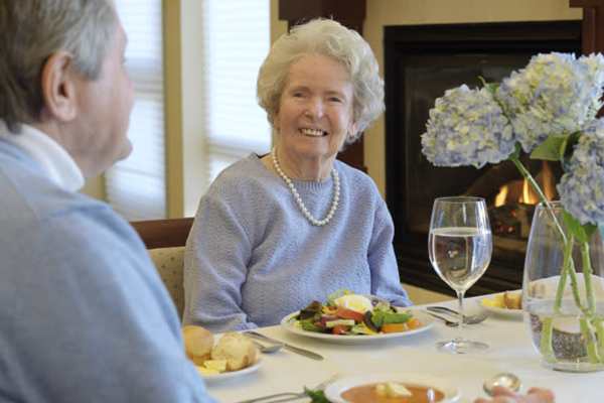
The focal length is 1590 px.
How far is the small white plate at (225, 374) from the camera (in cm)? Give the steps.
Edge pixels: (199, 373), (260, 364)
True span ~ 7.6 cm
Span in pixels = sqrt((260 - 199)**2 + (373 - 364)**2) = 62 px
Depth = focal length * true span / span in pixels = 1590 * 7.6 / 62 = 194.9 cm
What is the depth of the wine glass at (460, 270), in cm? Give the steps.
Edge pixels: (459, 196), (459, 352)
True span ~ 20.9 cm
Span in pixels = 352 - 196 = 156 px
Depth = focal length * true span / span in pixels = 1590 * 20.9 / 156 = 213.0 cm
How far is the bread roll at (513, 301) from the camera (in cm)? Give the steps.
Edge pixels: (503, 299), (521, 299)
True span ~ 2.7 cm
Span in pixels = 521 - 503 = 18 px
Depth = focal length * true span / span in pixels = 1590 * 2.7 / 18 = 238.5 cm
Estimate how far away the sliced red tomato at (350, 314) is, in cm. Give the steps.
Edge pixels: (337, 311), (363, 318)
True span ~ 3.8 cm
Span in pixels = sqrt((363 - 337)**2 + (318 - 311)**2) = 27 px
Depth = focal length * true span / span in pixels = 1590 * 3.8 / 27 = 223.8 cm
